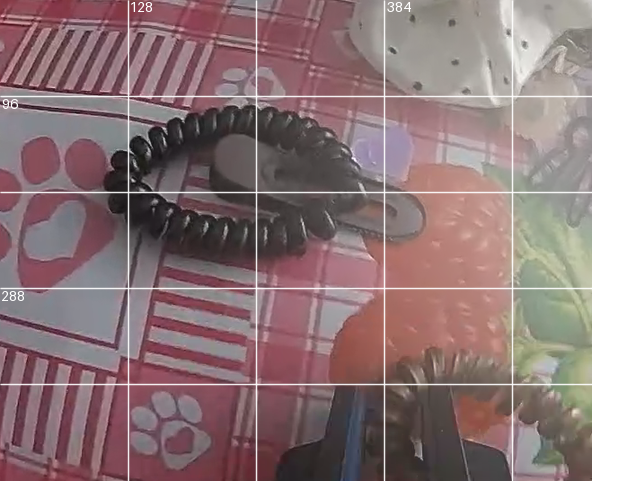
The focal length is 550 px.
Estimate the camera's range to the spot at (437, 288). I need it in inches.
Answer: 5.5
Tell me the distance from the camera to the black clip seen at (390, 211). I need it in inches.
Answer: 5.7
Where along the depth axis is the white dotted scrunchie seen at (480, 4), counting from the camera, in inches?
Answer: 5.3
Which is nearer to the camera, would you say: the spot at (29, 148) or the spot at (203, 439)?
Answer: spot at (203, 439)
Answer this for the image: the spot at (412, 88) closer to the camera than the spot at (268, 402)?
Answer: No
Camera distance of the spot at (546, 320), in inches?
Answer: 5.4
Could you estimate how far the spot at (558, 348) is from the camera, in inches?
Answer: 5.3
